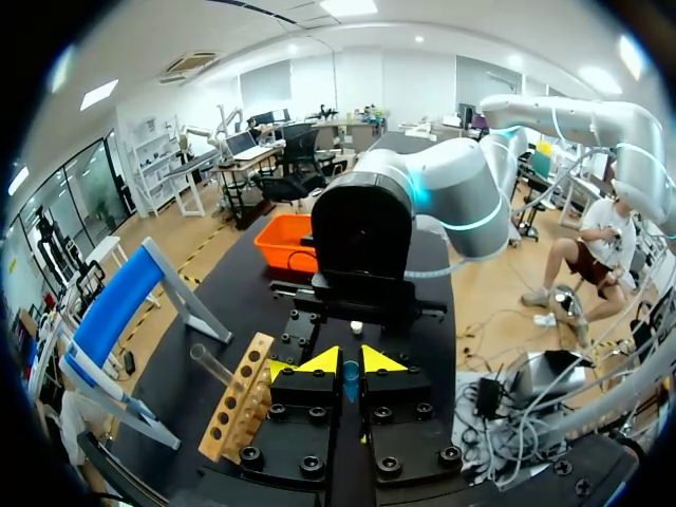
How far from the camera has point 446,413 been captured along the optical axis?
303 millimetres

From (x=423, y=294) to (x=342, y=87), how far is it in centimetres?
513.4

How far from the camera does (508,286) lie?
4.878ft

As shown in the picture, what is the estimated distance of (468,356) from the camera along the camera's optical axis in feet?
3.66

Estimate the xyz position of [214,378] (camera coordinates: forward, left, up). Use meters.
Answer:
(0.359, 0.278, -0.236)

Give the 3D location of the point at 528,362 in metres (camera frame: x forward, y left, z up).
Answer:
(0.709, -0.820, -0.451)

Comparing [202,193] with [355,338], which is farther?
[202,193]

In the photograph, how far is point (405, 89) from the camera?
11.595 feet

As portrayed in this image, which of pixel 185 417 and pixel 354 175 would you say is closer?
pixel 354 175

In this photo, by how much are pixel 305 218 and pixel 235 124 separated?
5163 mm

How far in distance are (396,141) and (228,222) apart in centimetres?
208.9

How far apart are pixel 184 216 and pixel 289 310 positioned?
3.38 meters

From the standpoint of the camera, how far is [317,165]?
6.147ft

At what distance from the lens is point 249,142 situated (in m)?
2.00

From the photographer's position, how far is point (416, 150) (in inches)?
63.00

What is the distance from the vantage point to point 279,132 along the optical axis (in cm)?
434.5

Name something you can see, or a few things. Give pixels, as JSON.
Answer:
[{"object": "clear test tube", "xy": [214, 367]}]

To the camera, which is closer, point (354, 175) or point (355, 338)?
point (354, 175)
